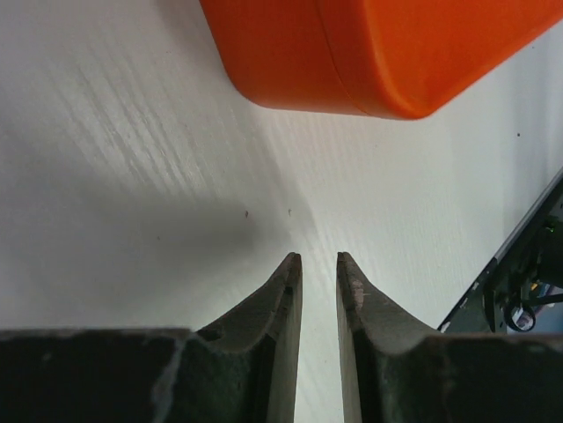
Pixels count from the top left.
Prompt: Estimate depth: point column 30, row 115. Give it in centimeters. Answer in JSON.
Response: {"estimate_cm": 10.0}

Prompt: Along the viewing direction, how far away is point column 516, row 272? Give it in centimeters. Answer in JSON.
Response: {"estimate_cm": 32.0}

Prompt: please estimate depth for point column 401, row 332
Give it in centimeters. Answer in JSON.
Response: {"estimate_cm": 7.3}

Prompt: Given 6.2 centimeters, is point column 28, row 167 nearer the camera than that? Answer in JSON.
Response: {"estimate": false}

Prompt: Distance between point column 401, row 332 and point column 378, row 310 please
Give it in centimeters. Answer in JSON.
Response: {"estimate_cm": 1.5}

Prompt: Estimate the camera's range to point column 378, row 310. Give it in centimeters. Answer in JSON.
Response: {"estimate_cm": 8.8}

